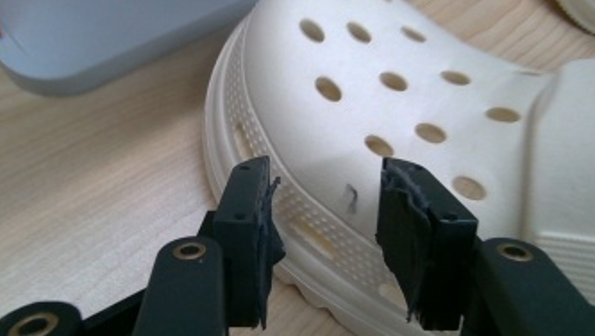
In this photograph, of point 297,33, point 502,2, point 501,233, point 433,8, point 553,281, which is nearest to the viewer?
point 553,281

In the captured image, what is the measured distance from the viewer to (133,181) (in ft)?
0.516

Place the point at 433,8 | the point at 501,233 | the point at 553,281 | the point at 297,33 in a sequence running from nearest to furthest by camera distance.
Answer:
the point at 553,281 < the point at 501,233 < the point at 297,33 < the point at 433,8

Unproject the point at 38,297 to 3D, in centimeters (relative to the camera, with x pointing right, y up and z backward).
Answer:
(-9.0, -4.5, -13.0)

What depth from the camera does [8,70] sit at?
6.13 inches

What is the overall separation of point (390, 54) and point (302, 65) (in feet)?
0.096

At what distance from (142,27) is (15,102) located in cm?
6.4

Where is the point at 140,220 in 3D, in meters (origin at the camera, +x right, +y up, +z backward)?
(-0.062, -0.021, -0.151)

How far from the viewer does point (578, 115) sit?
10.3 centimetres

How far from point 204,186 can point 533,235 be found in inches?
4.71

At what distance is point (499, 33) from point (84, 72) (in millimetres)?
256

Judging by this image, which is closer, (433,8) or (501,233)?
(501,233)

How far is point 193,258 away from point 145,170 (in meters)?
0.103

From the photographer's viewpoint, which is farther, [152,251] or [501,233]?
[152,251]

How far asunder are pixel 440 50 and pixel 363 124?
0.043 metres

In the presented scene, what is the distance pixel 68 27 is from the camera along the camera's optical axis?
172mm

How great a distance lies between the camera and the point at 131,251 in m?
0.145

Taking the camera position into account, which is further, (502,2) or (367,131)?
(502,2)

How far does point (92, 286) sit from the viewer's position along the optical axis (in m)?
0.136

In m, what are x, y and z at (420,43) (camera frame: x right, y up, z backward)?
(0.040, 0.040, -0.128)

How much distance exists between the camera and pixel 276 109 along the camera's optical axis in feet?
0.357

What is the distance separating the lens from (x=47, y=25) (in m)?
0.169

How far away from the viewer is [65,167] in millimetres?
153
